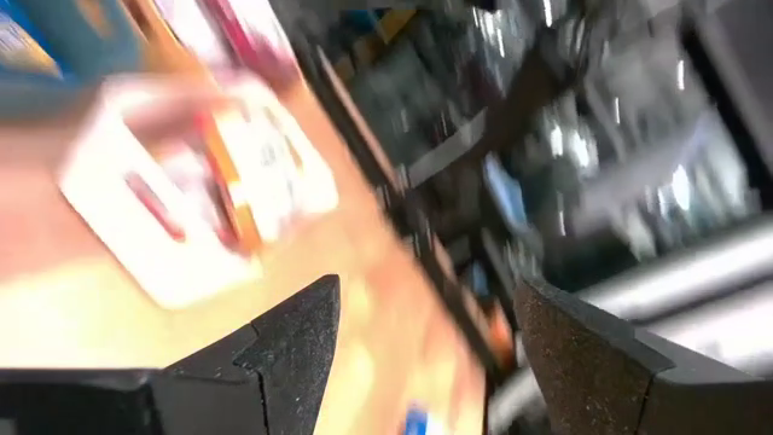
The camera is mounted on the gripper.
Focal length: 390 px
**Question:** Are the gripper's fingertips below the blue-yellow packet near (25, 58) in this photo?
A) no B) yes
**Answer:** B) yes

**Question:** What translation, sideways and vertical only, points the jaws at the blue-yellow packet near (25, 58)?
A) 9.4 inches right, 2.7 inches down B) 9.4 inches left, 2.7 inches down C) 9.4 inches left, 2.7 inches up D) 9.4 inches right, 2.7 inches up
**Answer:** C) 9.4 inches left, 2.7 inches up

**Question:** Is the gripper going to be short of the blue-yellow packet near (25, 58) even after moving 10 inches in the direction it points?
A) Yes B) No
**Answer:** B) No

